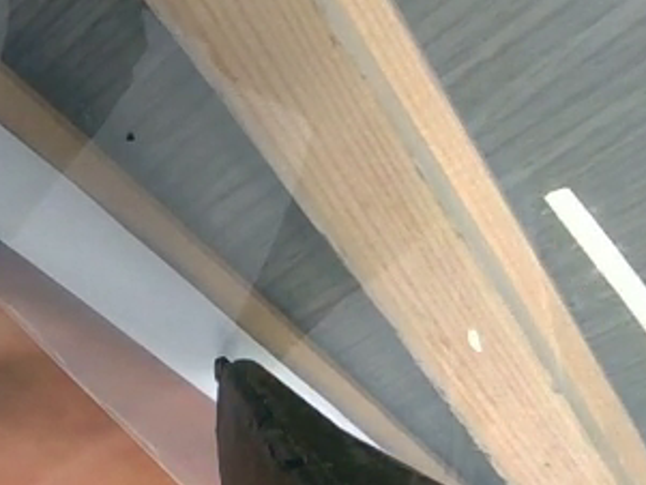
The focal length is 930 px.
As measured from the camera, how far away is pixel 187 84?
128 mm

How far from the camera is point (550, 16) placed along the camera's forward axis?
0.425ft

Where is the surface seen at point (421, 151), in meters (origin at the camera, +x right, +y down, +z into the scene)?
(0.013, -0.013, 0.140)

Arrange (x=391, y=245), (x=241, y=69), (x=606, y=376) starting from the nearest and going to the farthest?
1. (x=241, y=69)
2. (x=391, y=245)
3. (x=606, y=376)

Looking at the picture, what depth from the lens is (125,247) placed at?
0.139 meters

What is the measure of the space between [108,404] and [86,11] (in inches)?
2.96

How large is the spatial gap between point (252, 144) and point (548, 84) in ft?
0.132

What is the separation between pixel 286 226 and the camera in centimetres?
14.5

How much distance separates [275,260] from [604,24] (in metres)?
0.055

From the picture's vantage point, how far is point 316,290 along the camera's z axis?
6.07 inches

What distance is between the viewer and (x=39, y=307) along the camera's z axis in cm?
14.6

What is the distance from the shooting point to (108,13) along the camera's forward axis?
119 mm

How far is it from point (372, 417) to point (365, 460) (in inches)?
2.93

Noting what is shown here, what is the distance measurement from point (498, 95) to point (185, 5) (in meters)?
0.045

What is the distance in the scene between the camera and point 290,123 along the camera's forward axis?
0.134 metres

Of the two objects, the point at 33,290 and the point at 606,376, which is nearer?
the point at 33,290

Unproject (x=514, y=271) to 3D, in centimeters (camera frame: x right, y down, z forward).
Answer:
(2.9, 0.5, 15.7)

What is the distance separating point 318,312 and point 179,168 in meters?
0.037

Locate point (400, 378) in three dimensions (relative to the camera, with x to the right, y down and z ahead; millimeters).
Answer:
(12, 24, 169)

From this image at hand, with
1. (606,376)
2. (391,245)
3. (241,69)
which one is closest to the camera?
(241,69)

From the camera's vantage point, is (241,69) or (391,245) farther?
(391,245)

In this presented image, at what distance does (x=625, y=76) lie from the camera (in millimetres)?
137
